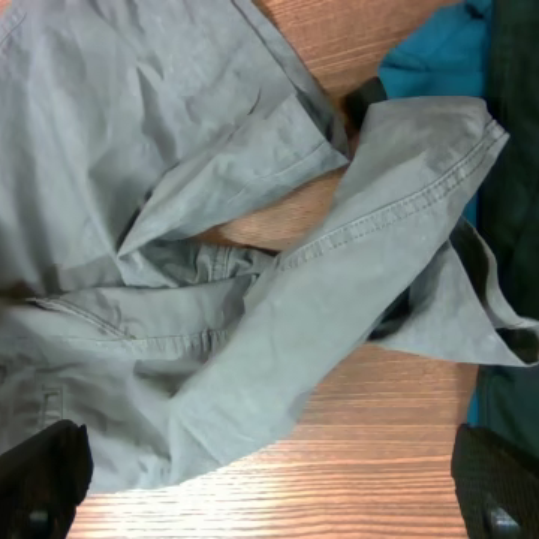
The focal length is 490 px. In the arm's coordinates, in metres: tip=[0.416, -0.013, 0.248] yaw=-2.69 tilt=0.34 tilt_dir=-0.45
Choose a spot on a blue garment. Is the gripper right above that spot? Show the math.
Blue garment: pixel (433, 68)
Spot straight below the gripper: (338, 290)
Gap right in the image ~ 0.046 m
Gap up in the image ~ 0.121 m
Image right, in the arm's axes = (cos(yaw), sin(yaw)) = (cos(-2.69), sin(-2.69)) = (-0.900, -0.436)
Image up, in the arm's axes = (-sin(yaw), cos(yaw)) = (0.436, -0.900)
Move = gap right * image right + gap up * image up = 0.046 * (-0.900, -0.436) + 0.121 * (0.436, -0.900) = (0.011, -0.129) m
Target = tip + move = (0.416, -0.013) + (0.011, -0.129) = (0.427, -0.142) m
Length of the move = sqrt(0.011**2 + (-0.129)**2) = 0.129 m
Lined up (within 0.02 m)? 0.129 >= 0.02, so no
